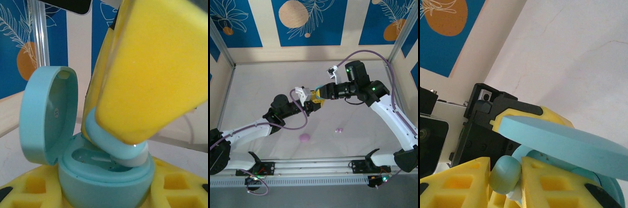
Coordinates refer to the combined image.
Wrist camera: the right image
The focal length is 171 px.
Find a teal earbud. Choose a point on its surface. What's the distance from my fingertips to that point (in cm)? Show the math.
Where the fingertips would meet: at (505, 164), depth ≈ 9.4 cm
Teal earbud: at (506, 169), depth ≈ 8.2 cm
Ahead = object depth - fingertip depth = 8.2 - 9.4 = -1.2 cm
Right of the fingertips ≈ 0.0 cm
Down from the fingertips ≈ -0.2 cm
Straight-line distance = √(ahead² + right² + down²) = √((-1.2)² + 0.0² + (-0.2)²) = 1.2 cm
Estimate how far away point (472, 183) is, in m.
0.064
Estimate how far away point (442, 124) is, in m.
0.116
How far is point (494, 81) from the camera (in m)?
0.692
